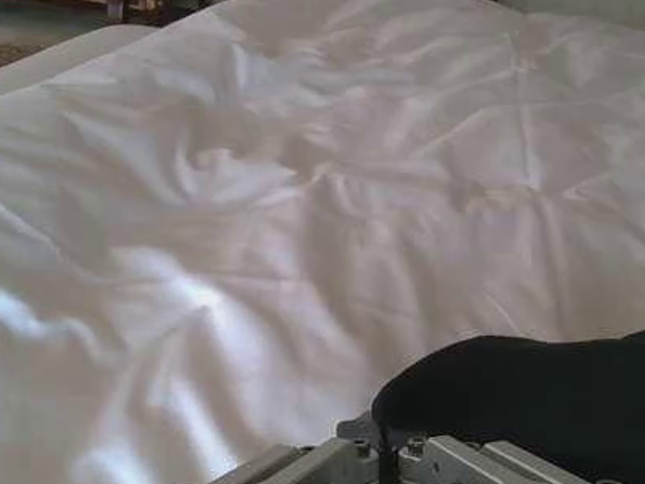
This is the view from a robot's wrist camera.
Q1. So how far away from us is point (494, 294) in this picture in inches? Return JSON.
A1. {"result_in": 15.7}

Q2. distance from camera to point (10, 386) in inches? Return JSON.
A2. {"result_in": 11.3}

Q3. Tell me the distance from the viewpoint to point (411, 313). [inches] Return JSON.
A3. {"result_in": 14.3}

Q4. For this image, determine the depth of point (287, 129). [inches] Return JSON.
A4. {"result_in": 25.1}

